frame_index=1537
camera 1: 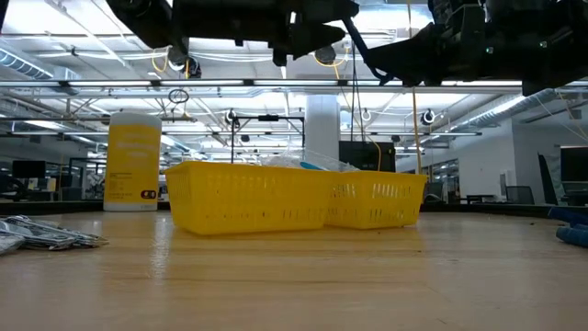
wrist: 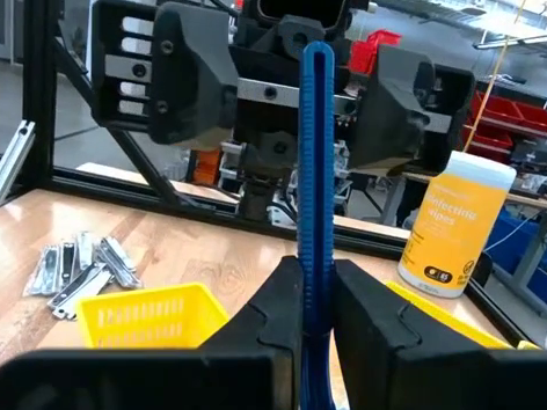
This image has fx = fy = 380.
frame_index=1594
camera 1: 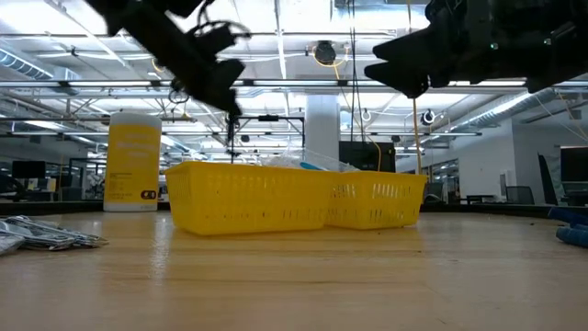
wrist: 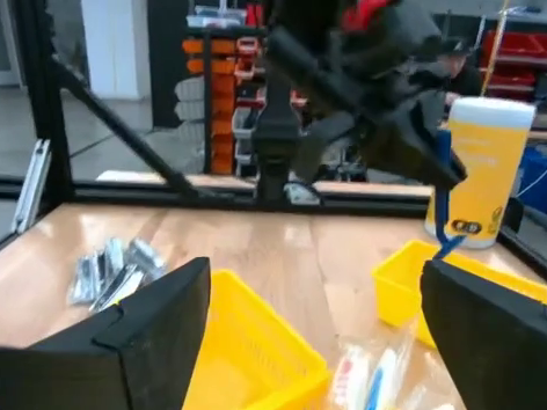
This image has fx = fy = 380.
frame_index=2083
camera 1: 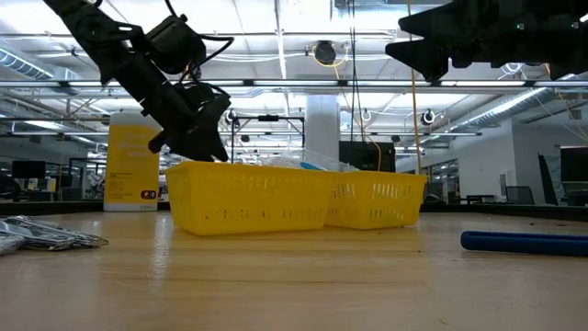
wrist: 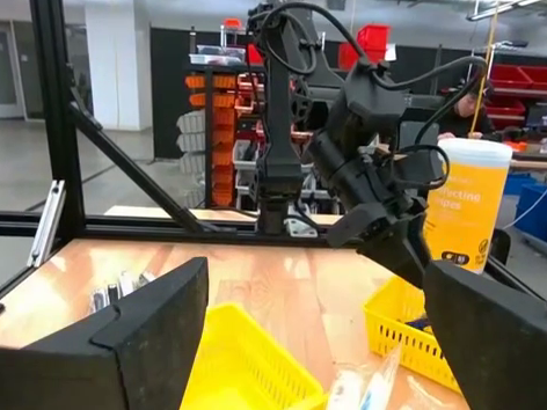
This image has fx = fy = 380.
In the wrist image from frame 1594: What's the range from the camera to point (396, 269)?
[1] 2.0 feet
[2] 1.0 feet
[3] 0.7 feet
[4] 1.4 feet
[4]
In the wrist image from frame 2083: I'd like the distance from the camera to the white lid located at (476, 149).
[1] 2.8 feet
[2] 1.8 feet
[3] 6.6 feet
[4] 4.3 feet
[2]
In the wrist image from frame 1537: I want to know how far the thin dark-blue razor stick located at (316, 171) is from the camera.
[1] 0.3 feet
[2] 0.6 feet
[1]
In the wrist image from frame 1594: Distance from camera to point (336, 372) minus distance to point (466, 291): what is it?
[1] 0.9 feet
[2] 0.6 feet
[2]
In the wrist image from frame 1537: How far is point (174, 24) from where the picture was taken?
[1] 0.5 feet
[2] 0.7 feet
[1]
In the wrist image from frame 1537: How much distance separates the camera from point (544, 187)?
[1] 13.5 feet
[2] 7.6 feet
[2]
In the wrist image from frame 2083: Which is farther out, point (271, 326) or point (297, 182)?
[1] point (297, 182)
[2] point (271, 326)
[1]
